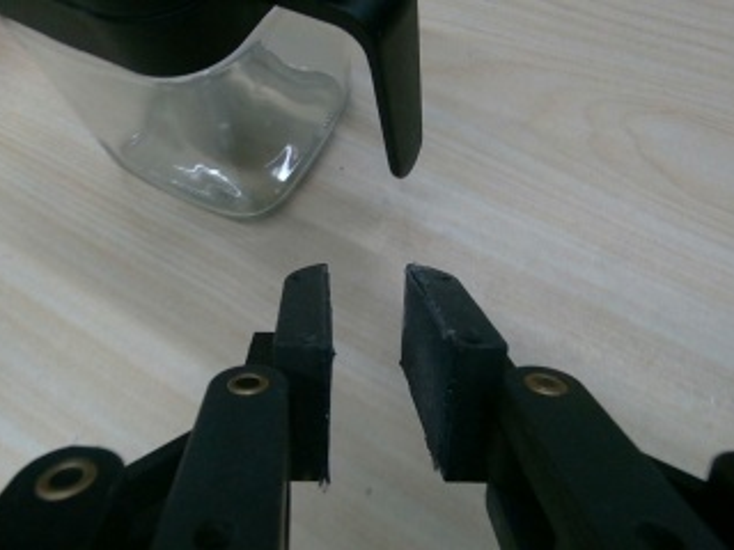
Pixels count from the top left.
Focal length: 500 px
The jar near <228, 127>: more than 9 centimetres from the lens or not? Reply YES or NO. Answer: YES
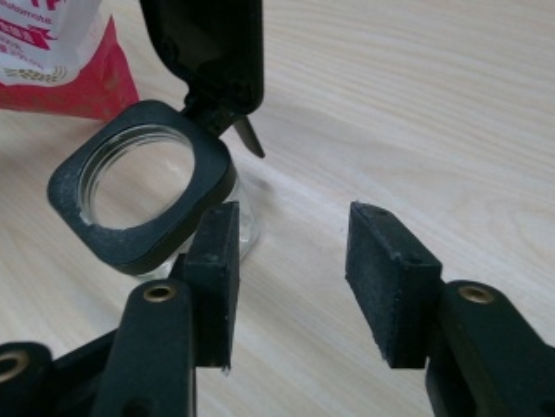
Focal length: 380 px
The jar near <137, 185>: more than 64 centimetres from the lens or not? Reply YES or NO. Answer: NO
